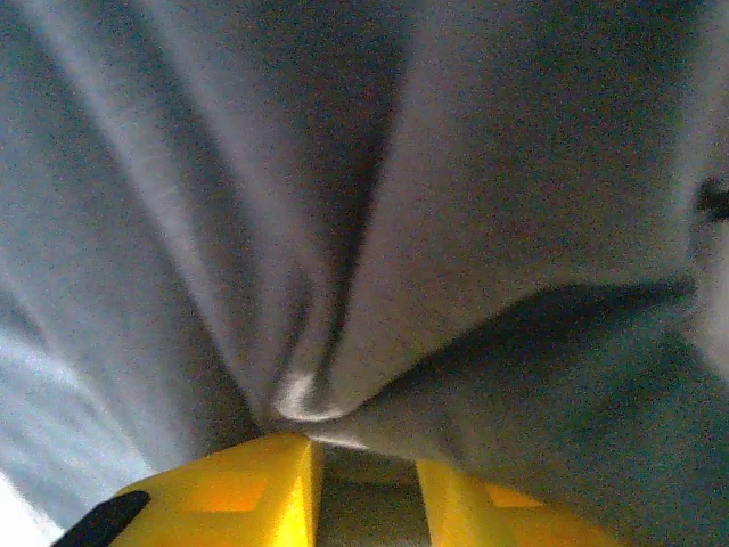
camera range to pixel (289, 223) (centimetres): 8
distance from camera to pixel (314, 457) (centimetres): 9
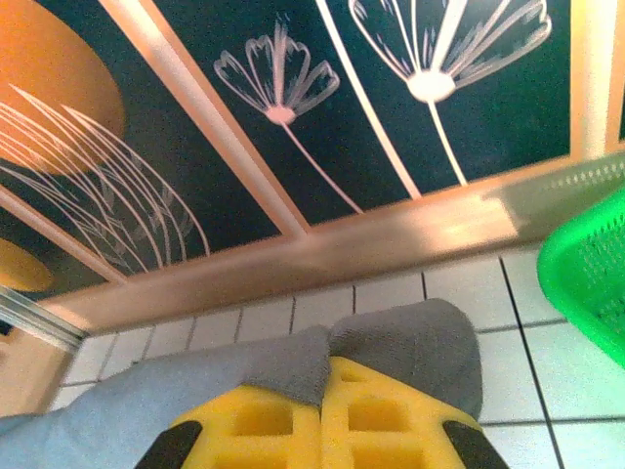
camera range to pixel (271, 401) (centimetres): 7
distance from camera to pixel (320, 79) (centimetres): 36
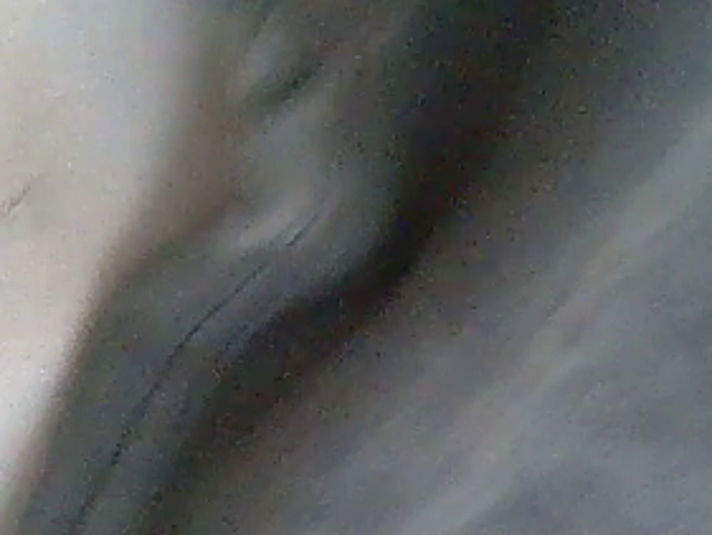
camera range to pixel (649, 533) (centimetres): 18
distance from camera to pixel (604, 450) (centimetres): 17
